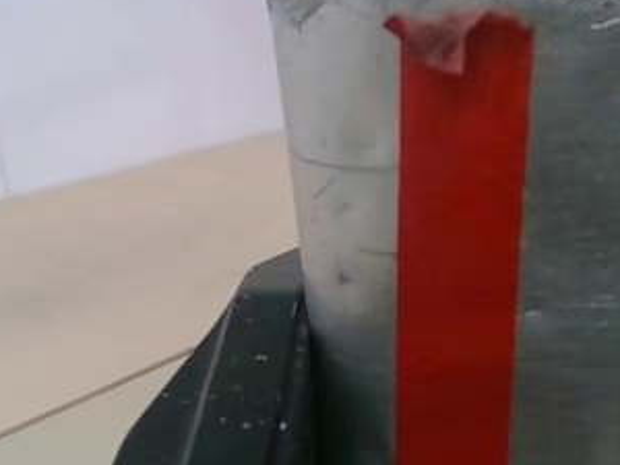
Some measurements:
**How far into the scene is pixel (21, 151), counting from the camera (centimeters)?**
Around 67.9 centimetres.

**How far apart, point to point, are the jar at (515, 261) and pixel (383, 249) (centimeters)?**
Around 1.0 centimetres.

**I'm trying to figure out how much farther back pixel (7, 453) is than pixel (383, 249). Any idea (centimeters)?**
Around 22.3 centimetres.

